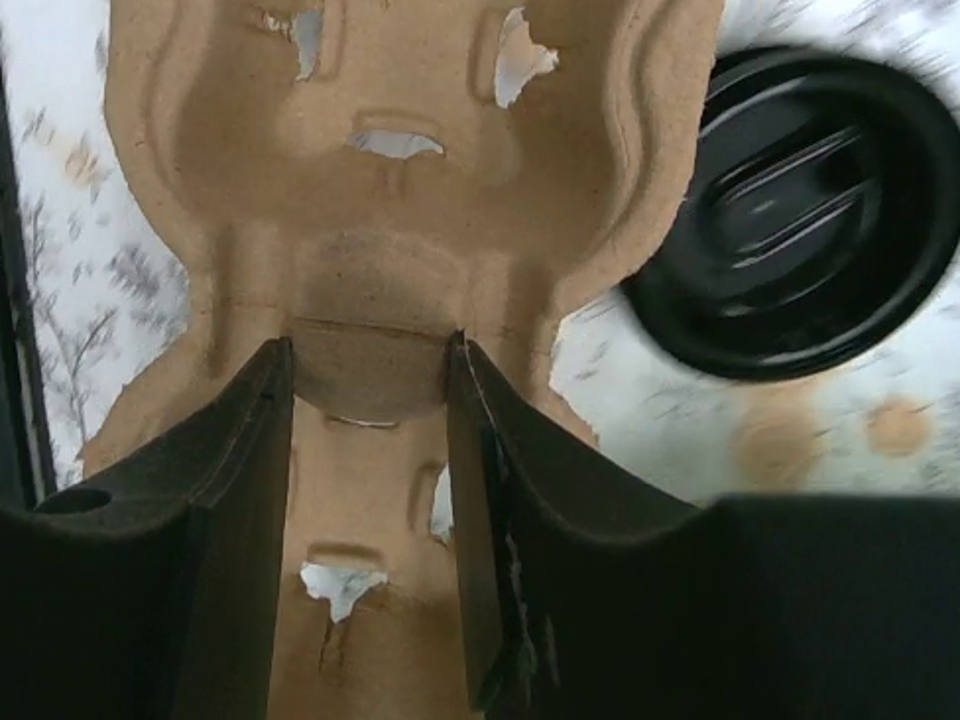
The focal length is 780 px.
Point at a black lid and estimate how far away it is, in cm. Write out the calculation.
Position in the image: (819, 227)
Edges: (742, 379), (876, 64)
Apparent span = √((876 - 742)² + (379 - 64)²) = 342 px
Real span ≈ 8.6 cm
Depth = focal length × real span / apparent span = 780 × 8.6 / 342 = 19.6 cm
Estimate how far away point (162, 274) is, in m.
0.24
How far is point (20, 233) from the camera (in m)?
0.24
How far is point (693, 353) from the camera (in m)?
0.21
